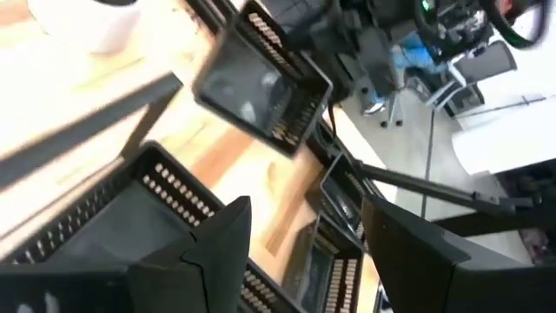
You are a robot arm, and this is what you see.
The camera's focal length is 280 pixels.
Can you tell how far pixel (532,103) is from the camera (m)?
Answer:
About 3.105 meters from the camera.
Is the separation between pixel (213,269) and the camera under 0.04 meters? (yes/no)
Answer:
No
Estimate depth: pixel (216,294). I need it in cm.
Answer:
Estimated at 6.6 centimeters.
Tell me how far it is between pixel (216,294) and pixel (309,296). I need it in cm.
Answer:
I'd say 39.7 centimeters.
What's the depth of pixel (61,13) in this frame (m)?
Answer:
I'd say 0.293 meters.
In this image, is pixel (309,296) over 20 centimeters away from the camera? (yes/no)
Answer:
Yes
